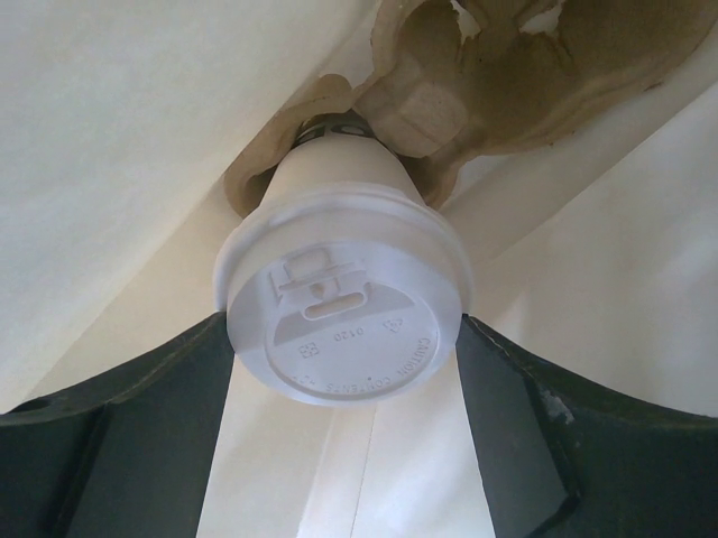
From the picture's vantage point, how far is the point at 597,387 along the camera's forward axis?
0.086 m

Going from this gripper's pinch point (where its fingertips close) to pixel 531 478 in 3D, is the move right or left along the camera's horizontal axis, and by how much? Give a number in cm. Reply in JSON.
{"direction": "right", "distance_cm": 3.8}

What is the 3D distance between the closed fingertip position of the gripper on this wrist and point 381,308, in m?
0.022

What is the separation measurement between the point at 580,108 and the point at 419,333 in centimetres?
13.8

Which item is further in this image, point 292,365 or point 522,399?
point 292,365

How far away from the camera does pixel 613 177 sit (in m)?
0.206

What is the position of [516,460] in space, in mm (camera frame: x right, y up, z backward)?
(36, -41, -96)

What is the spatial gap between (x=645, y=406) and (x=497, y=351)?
0.120 ft

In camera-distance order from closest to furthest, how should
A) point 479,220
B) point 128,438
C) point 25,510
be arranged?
point 25,510, point 128,438, point 479,220

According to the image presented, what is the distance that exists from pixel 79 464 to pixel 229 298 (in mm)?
70

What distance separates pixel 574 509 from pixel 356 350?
8.0 centimetres

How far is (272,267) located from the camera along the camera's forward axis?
0.396 ft

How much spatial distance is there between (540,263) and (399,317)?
0.452 feet

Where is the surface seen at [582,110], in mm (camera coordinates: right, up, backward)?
(106, 74, -198)

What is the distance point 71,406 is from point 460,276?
107mm

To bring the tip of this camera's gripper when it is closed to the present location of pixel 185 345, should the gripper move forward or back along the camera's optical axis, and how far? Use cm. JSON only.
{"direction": "back", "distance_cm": 3.7}

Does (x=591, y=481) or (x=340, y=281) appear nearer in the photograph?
(x=591, y=481)

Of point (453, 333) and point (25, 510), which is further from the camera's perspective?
point (453, 333)

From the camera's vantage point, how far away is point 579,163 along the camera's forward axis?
0.212m

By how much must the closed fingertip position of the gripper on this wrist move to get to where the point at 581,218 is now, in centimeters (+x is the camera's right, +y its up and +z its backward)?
(11.7, 4.6, -7.0)

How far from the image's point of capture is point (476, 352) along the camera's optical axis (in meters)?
0.126

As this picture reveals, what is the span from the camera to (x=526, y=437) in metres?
0.091

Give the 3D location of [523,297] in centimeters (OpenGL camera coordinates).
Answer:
(9.9, -1.4, -25.0)

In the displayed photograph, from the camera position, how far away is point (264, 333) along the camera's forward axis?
0.134m

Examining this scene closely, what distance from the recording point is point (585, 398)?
8.0 centimetres

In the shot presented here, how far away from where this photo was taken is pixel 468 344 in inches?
5.22

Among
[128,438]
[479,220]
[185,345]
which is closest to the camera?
[128,438]
